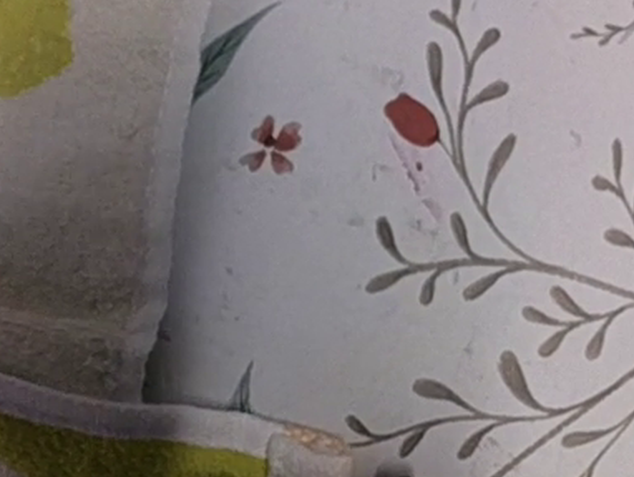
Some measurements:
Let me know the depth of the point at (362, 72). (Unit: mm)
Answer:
about 100 mm
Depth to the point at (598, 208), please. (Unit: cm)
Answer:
about 9.6 cm
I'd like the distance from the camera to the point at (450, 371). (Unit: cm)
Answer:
about 9.7 cm
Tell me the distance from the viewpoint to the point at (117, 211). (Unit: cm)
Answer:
about 10.2 cm
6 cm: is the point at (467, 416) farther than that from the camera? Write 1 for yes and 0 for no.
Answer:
1
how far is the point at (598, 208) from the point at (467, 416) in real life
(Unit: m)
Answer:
about 0.045 m
